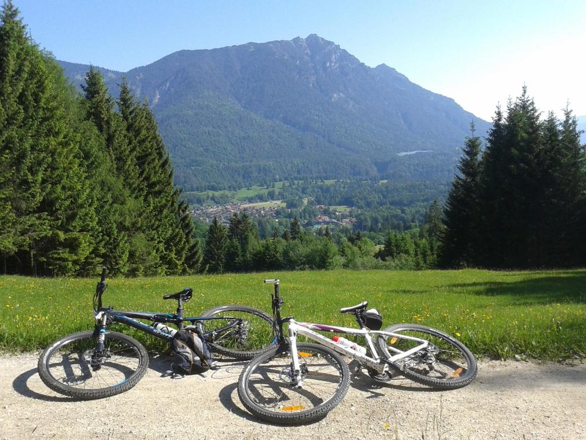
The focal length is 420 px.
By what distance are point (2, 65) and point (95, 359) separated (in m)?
26.8

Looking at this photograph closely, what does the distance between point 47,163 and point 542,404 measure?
28193 mm

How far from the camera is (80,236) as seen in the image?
2819 centimetres

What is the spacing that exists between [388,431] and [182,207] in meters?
46.9

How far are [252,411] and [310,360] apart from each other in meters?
0.98

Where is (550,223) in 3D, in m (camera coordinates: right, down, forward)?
(23.04, 0.33, 37.38)

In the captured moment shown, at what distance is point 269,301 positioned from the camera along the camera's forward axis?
14078 millimetres

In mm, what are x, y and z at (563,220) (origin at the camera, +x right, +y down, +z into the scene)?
(23840, 25, 36875)

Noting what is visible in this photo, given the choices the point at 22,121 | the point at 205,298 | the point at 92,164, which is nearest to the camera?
the point at 205,298

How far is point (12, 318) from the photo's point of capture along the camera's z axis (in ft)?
26.6

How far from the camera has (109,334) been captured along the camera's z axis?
530cm

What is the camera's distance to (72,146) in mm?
28156

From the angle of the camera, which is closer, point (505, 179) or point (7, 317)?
point (7, 317)

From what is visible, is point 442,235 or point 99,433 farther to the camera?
point 442,235

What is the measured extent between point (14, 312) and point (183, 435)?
768cm

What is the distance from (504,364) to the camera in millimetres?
5801

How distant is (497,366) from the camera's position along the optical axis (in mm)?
5734

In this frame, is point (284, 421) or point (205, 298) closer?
point (284, 421)

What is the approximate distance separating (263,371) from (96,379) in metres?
2.00

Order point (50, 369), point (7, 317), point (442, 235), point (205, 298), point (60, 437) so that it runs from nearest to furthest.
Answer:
point (60, 437) < point (50, 369) < point (7, 317) < point (205, 298) < point (442, 235)

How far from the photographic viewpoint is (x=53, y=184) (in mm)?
26688

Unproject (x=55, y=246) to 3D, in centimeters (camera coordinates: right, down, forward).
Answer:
(-1583, 173, 2784)

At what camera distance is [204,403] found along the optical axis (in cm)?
461
